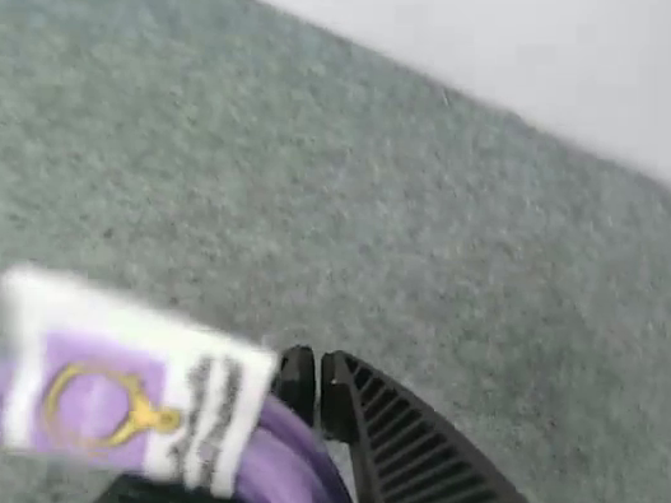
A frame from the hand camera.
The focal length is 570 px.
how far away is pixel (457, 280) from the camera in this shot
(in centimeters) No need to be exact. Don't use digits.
Thirty-three centimetres
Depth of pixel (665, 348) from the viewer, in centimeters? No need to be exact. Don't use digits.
Thirty-three centimetres
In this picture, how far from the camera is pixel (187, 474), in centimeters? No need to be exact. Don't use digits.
Nine centimetres
